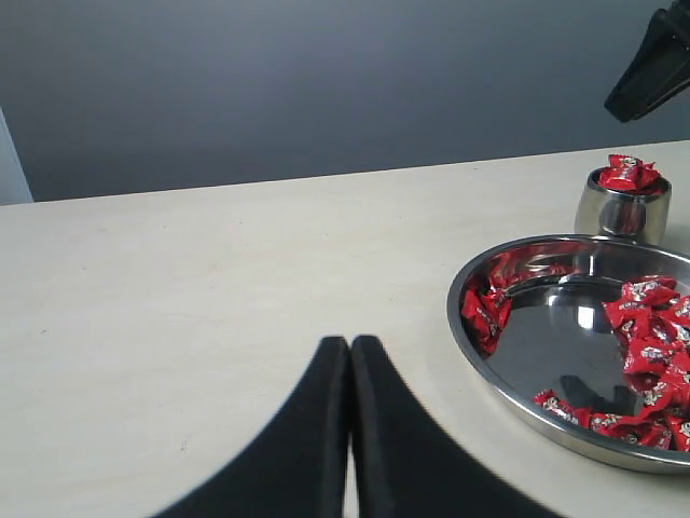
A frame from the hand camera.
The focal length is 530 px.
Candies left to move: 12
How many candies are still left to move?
There are 12 candies left to move.
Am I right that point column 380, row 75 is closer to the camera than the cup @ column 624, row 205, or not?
no
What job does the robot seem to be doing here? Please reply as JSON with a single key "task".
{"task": "moving wrapped candies between the round metal tray and the small metal cup"}
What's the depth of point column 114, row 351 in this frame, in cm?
It's about 42.3 cm away.
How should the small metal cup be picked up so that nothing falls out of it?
Grip it gently by its sides and keep it upright so the contents don't spill.
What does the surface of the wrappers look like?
The wrappers are shiny, crinkled red with some lighter printed markings.
